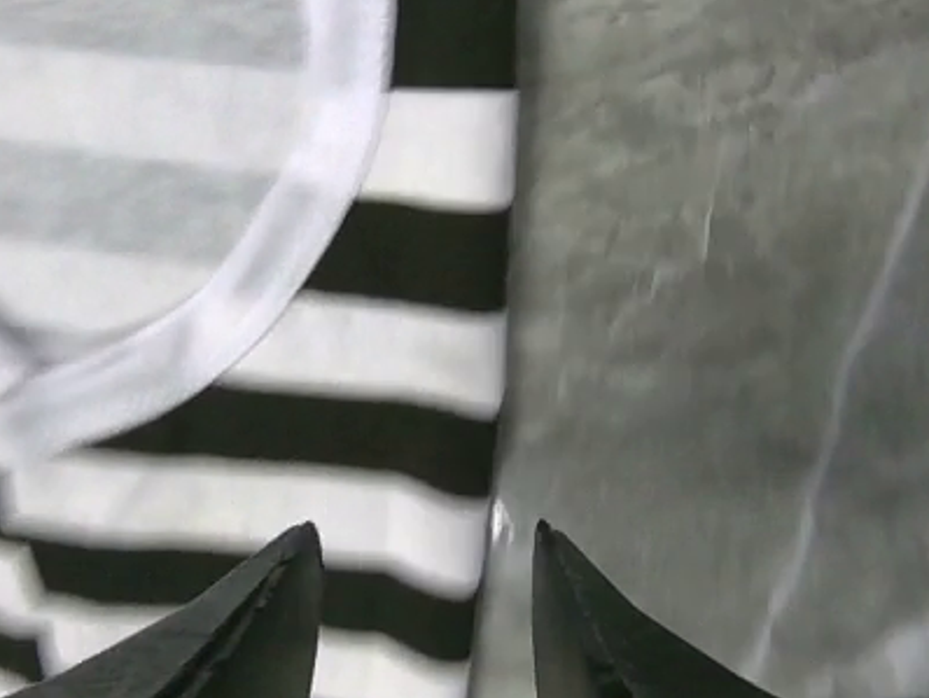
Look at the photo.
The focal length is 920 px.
gripper has to go right for the striped cloth @ (x=75, y=78)?
No
how far in front of the tool tip is the neckline @ (x=59, y=393), along the approach
Around 54 mm to go.
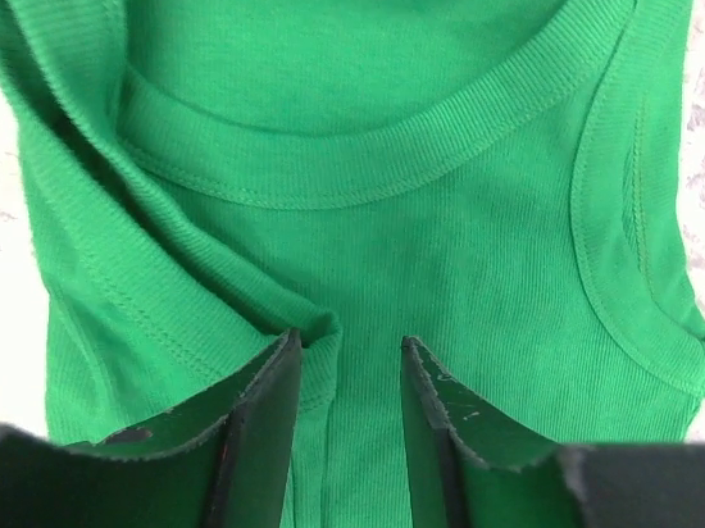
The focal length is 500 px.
gripper has to go right for the neckline @ (x=196, y=149)?
No
how far in front of the tool tip is the neckline @ (x=196, y=149), along the approach
Around 49 mm to go.
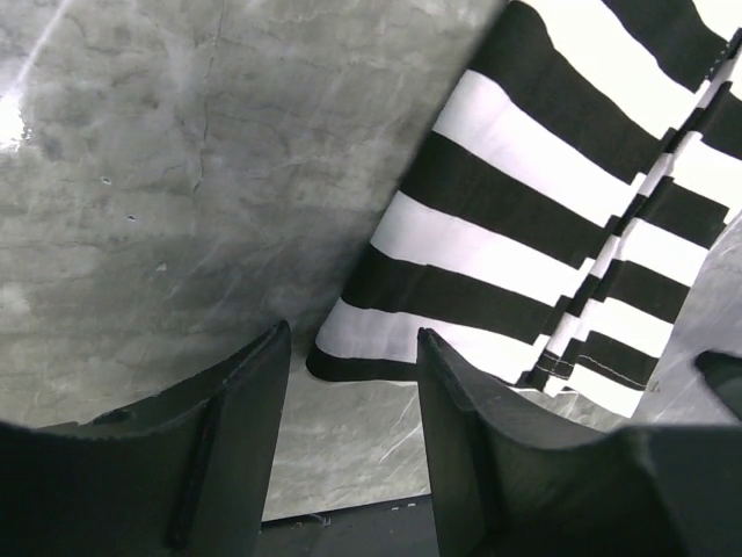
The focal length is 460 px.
gripper has to go right for the striped cloth @ (x=570, y=190)?
Yes
how far in front of the tool tip is the striped cloth @ (x=570, y=190), along the approach
Around 55 mm to go.
